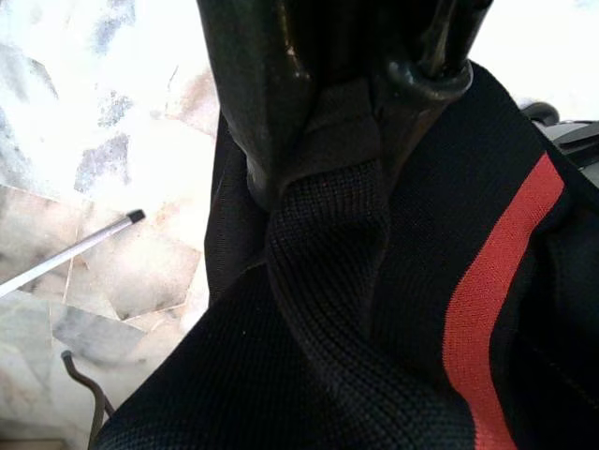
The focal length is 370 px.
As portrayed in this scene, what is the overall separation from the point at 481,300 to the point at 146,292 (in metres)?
0.98

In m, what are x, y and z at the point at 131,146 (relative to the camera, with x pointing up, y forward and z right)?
(0.183, 0.806, -0.361)

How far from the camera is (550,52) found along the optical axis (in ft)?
2.08

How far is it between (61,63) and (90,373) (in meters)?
0.86

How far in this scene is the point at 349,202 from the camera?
62 millimetres

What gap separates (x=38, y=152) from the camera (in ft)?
2.77

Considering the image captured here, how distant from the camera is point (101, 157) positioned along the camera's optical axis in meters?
0.82

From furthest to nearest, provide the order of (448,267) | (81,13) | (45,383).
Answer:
(45,383), (81,13), (448,267)

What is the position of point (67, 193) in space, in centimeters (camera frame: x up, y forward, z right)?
(8.9, 87.5, -54.2)

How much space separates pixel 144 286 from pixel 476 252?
0.97m

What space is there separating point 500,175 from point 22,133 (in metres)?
1.01

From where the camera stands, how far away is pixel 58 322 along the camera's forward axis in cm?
104.4

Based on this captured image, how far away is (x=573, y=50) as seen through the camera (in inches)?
24.77

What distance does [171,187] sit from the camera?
0.83m

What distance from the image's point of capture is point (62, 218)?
90.5cm

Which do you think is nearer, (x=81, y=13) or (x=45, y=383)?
(x=81, y=13)

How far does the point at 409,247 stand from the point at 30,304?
48.62 inches

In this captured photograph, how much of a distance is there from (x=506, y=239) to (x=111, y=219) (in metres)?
0.93

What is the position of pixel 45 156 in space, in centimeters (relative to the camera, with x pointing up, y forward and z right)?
(17.1, 84.5, -57.5)

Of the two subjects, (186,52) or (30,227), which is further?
(30,227)

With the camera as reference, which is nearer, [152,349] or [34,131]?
[34,131]

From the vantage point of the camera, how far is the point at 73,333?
105.2cm

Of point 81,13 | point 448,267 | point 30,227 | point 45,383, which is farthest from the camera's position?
point 45,383
